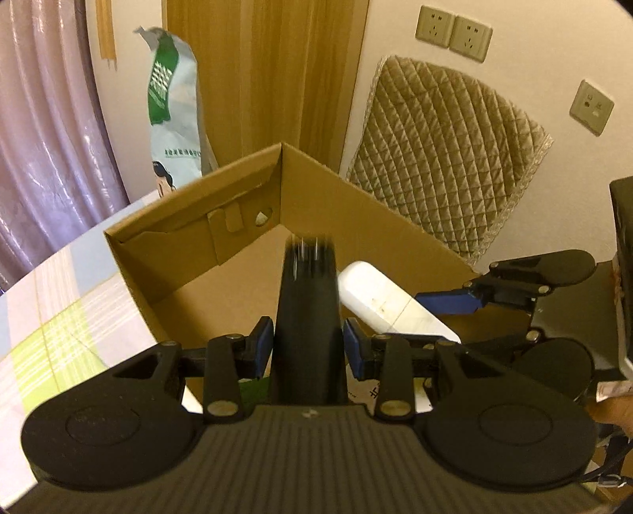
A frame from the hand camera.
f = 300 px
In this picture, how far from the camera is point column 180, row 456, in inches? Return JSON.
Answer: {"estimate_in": 1.7}
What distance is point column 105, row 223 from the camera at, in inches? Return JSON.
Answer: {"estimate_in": 15.0}
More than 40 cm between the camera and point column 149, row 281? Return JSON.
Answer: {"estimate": false}
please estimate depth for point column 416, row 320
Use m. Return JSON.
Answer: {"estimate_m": 0.200}
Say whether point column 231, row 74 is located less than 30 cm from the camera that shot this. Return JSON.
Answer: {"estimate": false}
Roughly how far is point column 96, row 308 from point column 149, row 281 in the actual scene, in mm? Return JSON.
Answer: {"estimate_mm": 103}
